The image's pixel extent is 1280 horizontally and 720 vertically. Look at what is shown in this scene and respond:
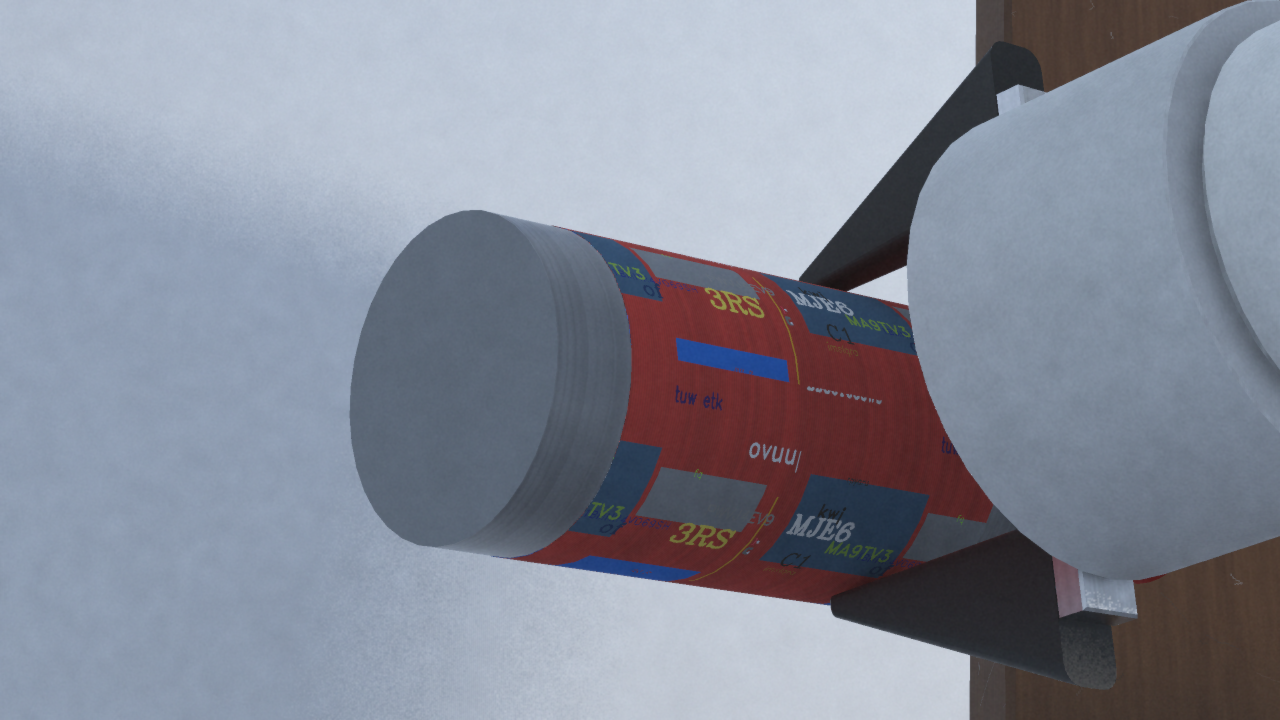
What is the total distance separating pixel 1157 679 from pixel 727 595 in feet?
3.033

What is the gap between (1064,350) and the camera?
0.519 meters

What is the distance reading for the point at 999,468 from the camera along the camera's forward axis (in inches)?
21.07

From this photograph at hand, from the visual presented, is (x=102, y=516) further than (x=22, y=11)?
No

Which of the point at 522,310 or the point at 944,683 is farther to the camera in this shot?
the point at 944,683

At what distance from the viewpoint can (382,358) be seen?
57.1 centimetres

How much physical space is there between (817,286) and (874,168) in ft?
5.112

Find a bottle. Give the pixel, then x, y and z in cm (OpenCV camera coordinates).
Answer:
(651, 416), at (0.2, 0.9, 54.8)

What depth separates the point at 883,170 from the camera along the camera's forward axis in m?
2.148

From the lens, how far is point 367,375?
0.574 meters

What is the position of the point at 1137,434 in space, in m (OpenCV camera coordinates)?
(0.074, 0.011, 0.517)

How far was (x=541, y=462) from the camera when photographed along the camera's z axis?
53.8 cm

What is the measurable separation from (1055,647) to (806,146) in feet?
5.250

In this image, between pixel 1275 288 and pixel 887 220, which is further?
pixel 887 220

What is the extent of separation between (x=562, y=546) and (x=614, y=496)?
0.044 feet

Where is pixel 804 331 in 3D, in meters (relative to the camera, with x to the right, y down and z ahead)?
(0.027, -0.005, 0.576)

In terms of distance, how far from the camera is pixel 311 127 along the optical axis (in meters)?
2.006

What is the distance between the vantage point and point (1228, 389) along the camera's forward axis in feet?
1.651
